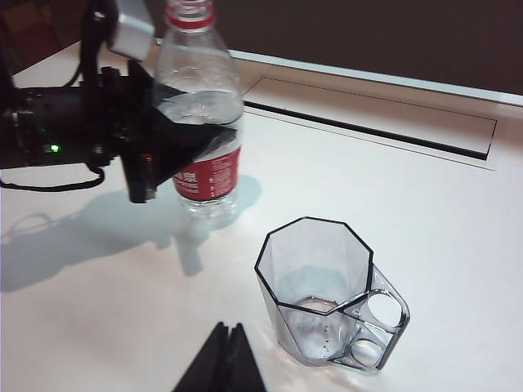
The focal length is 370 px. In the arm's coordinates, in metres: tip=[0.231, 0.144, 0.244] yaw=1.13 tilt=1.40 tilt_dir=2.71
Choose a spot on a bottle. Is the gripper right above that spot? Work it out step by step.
Bottle: at (194, 64)
Spot straight below the gripper: below the image
Error right in the image ≈ -0.048 m
Error up in the image ≈ 0.216 m
Image right, in the arm's axes = (cos(yaw), sin(yaw)) = (cos(1.13), sin(1.13)) = (0.427, 0.904)
Image up, in the arm's axes = (-sin(yaw), cos(yaw)) = (-0.904, 0.427)
Move = error right · image right + error up · image up = -0.048 · (0.427, 0.904) + 0.216 · (-0.904, 0.427) = (-0.216, 0.049) m
Target = tip + move = (0.231, 0.144) + (-0.216, 0.049) = (0.015, 0.193) m
Distance to move = √((-0.216)² + 0.049²) = 0.221 m
Lined up (within 0.02 m)? 0.221 ≥ 0.02, so no
